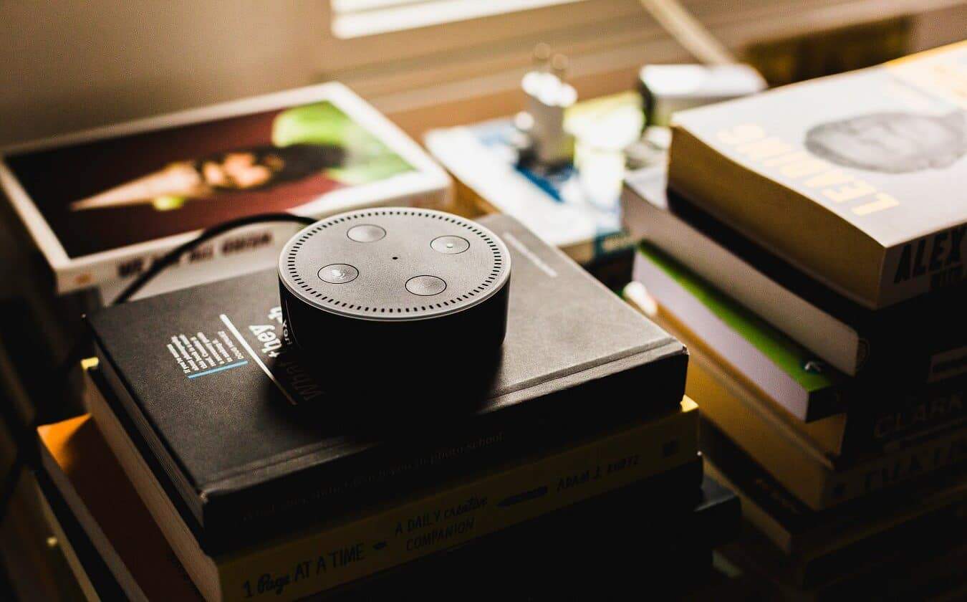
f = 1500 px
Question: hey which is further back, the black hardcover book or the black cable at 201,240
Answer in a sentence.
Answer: In terms of distance to the camera, between the black hardcover book and the black cable at 201,240 the larger belongs to the black cable.

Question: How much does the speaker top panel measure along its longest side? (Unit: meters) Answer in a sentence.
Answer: From one end to the other, the speaker top panel is roughly 0.082 meters.

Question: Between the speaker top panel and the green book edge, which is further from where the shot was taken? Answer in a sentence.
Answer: Of the green book edge and the speaker top panel, the one with the larger depth is the green book edge.

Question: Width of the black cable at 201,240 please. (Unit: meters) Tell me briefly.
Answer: For the black cable at 201,240, the width is 0.004 meters.

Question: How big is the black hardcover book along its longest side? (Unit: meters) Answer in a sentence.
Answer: At its longest, the black hardcover book measures roughly 0.195 meters.

